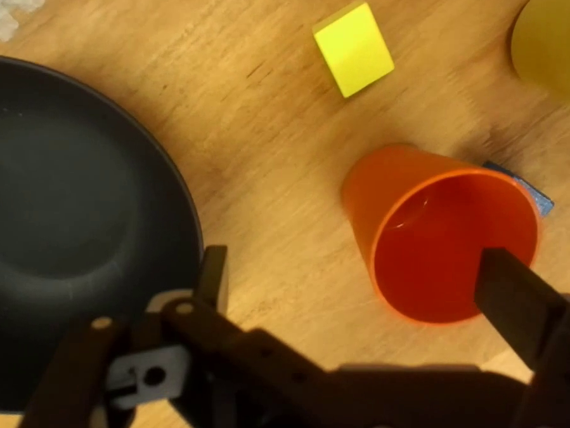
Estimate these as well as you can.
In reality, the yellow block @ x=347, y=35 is 2.8 cm wide.
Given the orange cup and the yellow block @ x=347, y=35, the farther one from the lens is the orange cup.
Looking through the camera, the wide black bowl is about 26.1 cm away.
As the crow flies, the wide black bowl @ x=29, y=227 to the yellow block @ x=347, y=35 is 19.8 cm.
